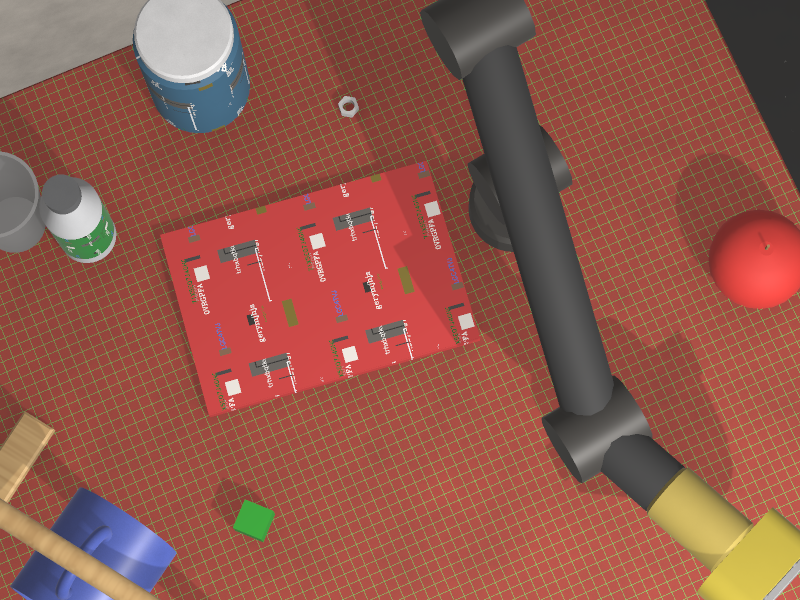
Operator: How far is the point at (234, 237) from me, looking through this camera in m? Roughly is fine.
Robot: 1.8
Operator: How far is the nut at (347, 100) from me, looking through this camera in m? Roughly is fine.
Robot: 1.8
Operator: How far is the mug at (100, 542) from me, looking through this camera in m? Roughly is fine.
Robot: 1.5
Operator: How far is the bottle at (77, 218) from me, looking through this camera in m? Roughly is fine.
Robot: 1.7
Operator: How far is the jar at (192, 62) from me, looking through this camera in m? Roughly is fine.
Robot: 1.7
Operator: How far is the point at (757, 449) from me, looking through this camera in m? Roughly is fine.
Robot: 1.8
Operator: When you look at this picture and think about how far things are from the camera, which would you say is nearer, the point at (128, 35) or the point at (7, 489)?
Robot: point at (7, 489)
